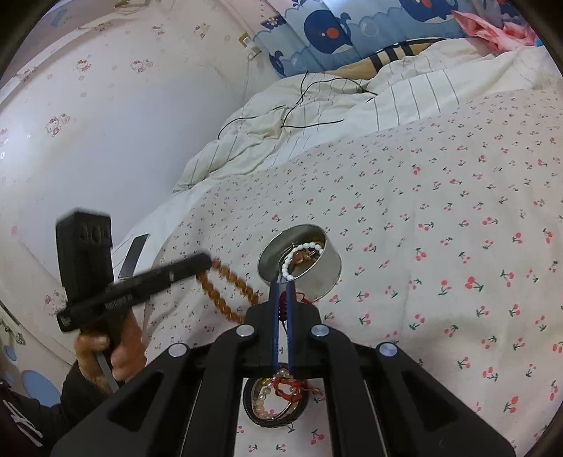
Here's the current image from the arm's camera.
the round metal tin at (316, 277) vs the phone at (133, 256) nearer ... round metal tin
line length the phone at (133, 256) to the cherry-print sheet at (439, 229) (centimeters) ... 68
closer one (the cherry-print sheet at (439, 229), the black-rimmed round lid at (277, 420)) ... black-rimmed round lid
